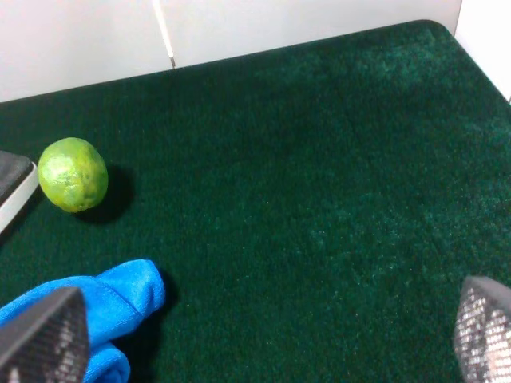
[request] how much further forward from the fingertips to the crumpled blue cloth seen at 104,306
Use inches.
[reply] 6.5 in ahead.
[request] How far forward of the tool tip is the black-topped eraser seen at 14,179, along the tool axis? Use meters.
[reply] 0.309 m along the approach axis.
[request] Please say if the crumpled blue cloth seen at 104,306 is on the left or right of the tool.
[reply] That's left.
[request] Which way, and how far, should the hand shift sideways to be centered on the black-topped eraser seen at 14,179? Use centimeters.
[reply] 21.7 cm to the left.
